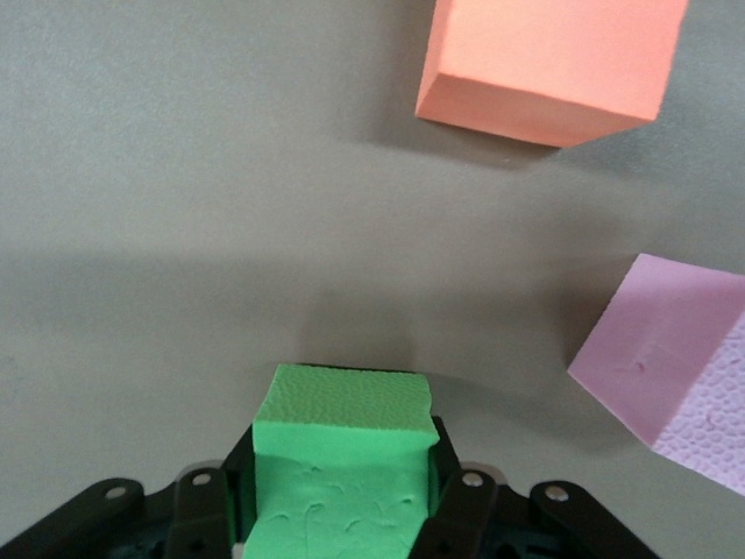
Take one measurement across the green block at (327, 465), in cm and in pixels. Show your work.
Real size ≈ 5.1 cm
Endpoints: (256, 461), (427, 472)
Apparent size = √((427 - 256)² + (472 - 461)²) = 171 px
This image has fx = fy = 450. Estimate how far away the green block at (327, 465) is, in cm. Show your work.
Distance = focal length · real size / apparent size = 450 · 5.1 / 171 = 13.4 cm
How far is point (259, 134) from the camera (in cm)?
17.7
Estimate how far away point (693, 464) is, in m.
0.133
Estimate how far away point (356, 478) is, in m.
0.134
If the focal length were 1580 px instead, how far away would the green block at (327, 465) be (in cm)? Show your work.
Distance = focal length · real size / apparent size = 1580 · 5.1 / 171 = 47.1 cm
